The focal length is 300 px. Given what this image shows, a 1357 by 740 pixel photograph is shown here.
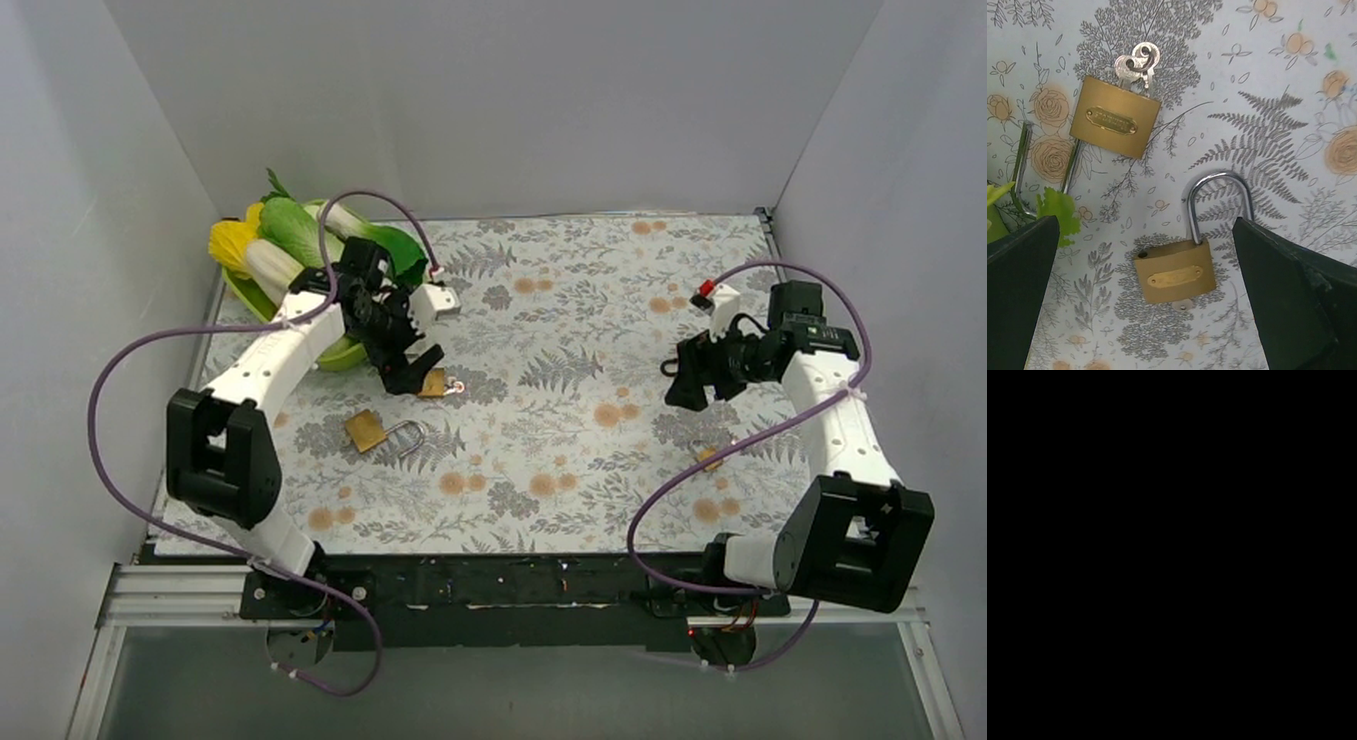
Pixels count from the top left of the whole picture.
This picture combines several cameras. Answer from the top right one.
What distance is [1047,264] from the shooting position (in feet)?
0.43

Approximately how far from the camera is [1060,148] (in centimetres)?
23.2

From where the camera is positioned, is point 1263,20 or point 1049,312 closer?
point 1263,20

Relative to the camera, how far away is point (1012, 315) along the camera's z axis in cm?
9.7

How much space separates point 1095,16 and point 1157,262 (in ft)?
0.63

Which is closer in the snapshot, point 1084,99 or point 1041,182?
point 1084,99

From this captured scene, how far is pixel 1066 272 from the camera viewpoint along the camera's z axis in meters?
0.27

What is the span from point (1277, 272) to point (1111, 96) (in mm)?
158

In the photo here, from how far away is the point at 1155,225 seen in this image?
0.26m

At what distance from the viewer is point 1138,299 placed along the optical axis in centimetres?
29.0

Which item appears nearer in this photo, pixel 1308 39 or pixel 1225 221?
pixel 1308 39

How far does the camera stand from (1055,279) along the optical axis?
0.901 ft

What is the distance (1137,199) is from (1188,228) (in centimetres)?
5.2

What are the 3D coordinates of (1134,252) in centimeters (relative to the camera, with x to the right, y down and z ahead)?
(-3.4, 6.1, 27.0)

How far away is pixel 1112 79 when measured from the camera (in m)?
0.22

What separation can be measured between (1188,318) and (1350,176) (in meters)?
0.20

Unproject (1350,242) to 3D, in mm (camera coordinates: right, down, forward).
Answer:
(162, 53, 285)
